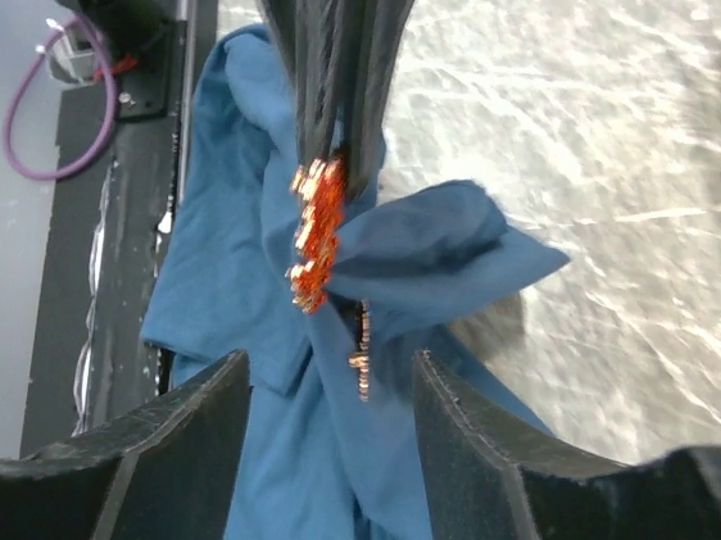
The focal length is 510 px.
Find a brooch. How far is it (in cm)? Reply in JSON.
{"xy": [318, 227], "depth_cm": 12.3}
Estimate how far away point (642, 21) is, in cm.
43.0
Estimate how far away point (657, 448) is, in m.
0.334
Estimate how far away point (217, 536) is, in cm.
11.7
